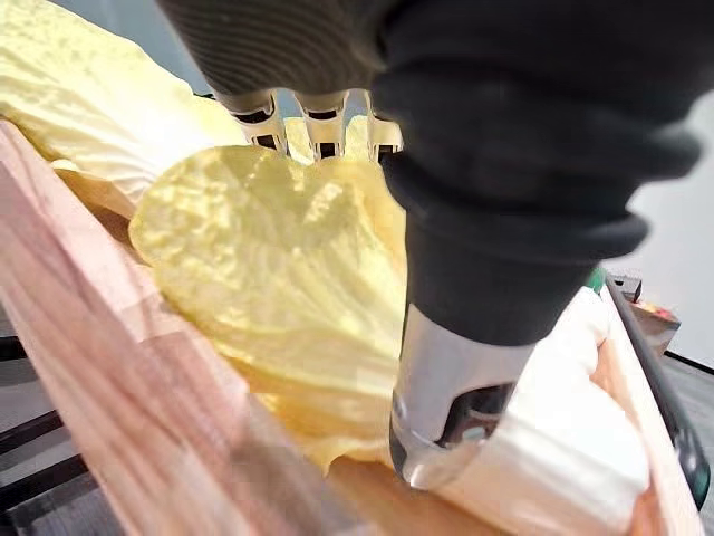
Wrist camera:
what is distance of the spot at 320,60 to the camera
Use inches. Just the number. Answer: 3.1
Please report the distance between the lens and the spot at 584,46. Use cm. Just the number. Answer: 4.0
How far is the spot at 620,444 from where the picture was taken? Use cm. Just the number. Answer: 13.1
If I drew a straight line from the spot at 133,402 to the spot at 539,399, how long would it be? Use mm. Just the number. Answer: 144
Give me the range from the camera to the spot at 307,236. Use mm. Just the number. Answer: 125
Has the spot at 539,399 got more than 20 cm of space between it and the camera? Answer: nope
